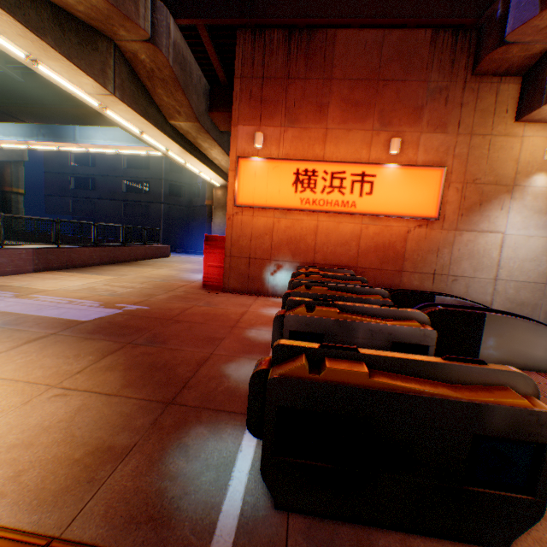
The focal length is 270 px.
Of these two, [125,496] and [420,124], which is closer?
[125,496]

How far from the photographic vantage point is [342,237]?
943 cm

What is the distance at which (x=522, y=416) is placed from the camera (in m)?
1.82

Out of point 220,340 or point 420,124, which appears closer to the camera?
point 220,340

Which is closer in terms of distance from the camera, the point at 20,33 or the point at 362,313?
the point at 362,313

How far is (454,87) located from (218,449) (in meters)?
11.4

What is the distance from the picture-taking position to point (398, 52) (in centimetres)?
860

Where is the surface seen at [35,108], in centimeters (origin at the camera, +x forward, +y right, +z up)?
(1381, -1202, 835)

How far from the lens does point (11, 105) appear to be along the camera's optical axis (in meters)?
13.9

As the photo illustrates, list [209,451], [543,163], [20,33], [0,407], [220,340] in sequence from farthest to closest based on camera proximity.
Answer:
[543,163], [20,33], [220,340], [0,407], [209,451]

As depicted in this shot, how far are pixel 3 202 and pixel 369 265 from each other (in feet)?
111

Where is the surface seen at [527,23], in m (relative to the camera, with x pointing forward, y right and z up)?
(6.34, 5.89, 5.80)

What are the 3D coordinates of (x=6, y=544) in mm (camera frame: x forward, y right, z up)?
(1717, -1677, -1703)

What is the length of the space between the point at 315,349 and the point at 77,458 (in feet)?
7.58

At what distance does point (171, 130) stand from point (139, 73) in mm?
2838

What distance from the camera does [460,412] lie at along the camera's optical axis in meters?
1.86

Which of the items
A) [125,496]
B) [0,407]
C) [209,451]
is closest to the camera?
[125,496]

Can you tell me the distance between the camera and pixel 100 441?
2611 millimetres

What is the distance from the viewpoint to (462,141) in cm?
869

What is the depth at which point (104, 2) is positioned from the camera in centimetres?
634

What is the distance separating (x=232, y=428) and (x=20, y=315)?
5.83 metres

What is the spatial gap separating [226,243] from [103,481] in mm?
8186

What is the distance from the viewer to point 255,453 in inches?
103
